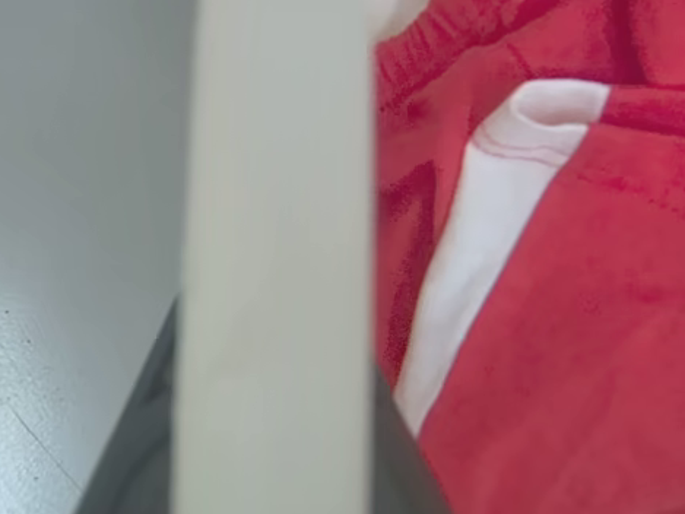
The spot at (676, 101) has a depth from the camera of 15.2 cm.
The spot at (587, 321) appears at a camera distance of 15.8 cm.
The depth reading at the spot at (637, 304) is 15.9 cm.
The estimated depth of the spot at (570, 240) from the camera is 15.4 cm.
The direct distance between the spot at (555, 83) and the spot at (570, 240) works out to 3.3 cm.
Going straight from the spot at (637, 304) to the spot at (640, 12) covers 6.2 cm.
